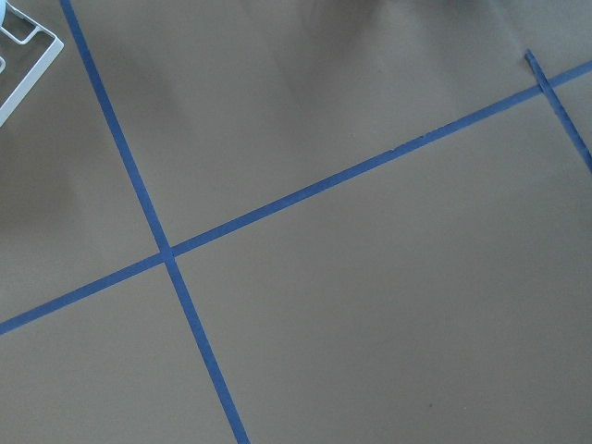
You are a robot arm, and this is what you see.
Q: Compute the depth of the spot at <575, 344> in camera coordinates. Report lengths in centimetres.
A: 39.1 centimetres
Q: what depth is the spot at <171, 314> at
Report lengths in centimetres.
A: 39.6 centimetres
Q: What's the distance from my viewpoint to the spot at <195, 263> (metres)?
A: 0.403 metres
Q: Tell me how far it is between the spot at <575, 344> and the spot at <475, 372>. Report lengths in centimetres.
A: 9.6 centimetres
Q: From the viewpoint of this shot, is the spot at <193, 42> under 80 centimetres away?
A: Yes
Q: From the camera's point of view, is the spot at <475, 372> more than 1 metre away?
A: No
